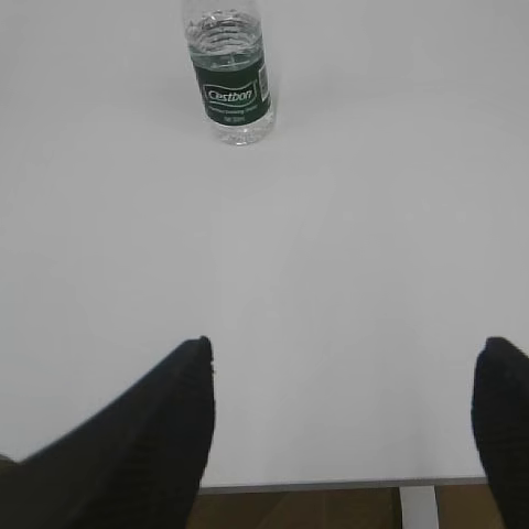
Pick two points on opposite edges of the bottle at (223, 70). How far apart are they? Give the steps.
True size ~ 5.4 cm
Opposite edges: (195, 75), (265, 64)
Size in the image = sqrt((265 - 195)**2 + (75 - 64)**2) = 71 px
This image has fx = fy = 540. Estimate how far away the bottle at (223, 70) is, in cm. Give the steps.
Depth = focal length * true size / size in the image = 540 * 5.4 / 71 = 41.1 cm
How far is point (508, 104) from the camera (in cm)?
49.6
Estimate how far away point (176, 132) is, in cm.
47.1
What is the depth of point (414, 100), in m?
0.50
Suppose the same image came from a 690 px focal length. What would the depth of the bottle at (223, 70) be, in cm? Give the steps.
Depth = focal length * true size / size in the image = 690 * 5.4 / 71 = 52.5 cm
